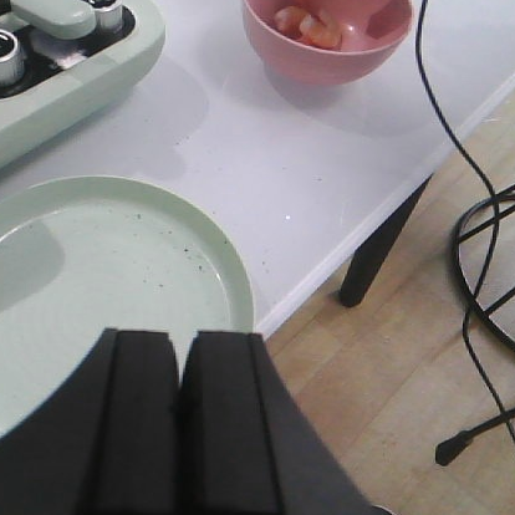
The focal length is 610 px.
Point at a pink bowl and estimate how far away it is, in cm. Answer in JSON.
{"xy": [372, 9], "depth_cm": 50.5}
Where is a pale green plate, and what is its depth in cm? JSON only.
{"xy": [78, 256], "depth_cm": 37.9}
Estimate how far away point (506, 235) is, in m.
1.426
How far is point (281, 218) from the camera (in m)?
0.417
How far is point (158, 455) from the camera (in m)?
0.080
